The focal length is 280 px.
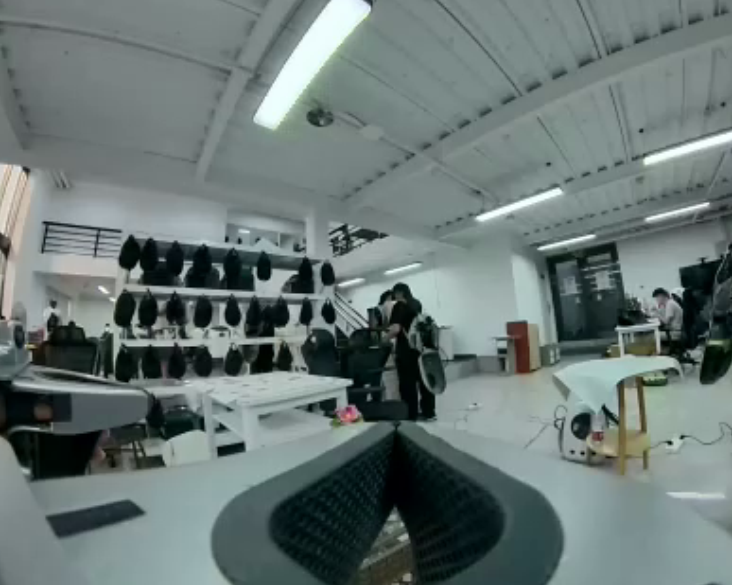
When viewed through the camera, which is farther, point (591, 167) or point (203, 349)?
point (591, 167)

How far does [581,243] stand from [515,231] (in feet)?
4.391

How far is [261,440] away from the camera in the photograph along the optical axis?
47.39 inches

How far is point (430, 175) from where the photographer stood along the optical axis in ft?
10.853

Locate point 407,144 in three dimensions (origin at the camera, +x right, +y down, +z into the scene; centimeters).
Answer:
(39.9, -148.5, 265.4)

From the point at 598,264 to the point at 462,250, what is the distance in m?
2.673

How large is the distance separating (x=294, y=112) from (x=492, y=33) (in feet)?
5.569

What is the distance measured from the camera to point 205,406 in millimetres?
1582

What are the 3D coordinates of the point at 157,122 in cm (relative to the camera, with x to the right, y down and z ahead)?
(-194.5, -153.0, 211.4)

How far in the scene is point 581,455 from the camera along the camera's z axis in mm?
1441

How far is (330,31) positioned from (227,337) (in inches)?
93.12

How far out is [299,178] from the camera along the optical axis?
3404 mm

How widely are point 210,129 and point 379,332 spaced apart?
2278 millimetres

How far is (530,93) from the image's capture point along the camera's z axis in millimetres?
1849

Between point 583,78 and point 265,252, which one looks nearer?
point 583,78

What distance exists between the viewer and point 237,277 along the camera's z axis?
2553mm

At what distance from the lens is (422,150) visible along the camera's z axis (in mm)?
2804

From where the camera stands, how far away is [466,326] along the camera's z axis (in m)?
5.461

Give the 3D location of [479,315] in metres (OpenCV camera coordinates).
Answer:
(2.186, 0.449, 5.253)

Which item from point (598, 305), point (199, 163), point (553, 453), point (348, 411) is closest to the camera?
point (348, 411)

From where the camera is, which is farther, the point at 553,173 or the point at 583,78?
the point at 553,173

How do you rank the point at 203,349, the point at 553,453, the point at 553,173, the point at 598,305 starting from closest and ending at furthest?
1. the point at 553,453
2. the point at 203,349
3. the point at 553,173
4. the point at 598,305

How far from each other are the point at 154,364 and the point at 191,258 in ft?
3.130
